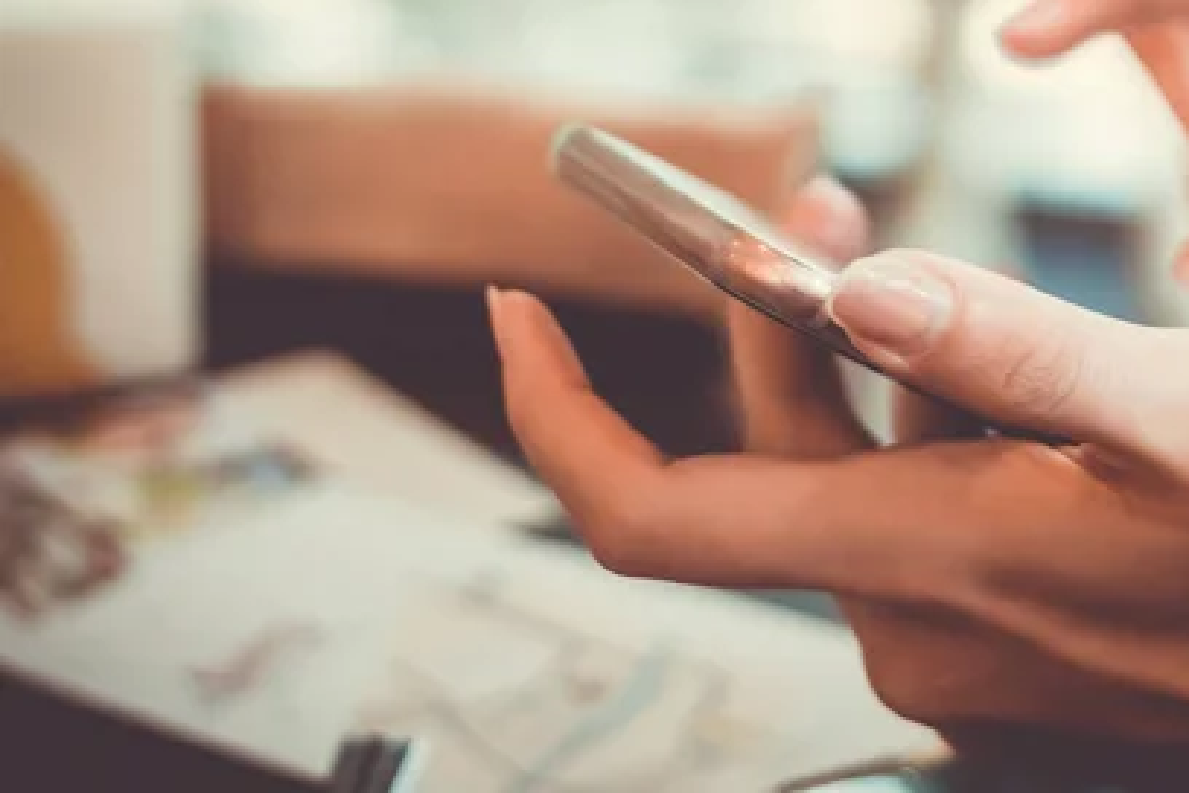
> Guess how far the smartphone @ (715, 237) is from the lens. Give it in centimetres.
38.6
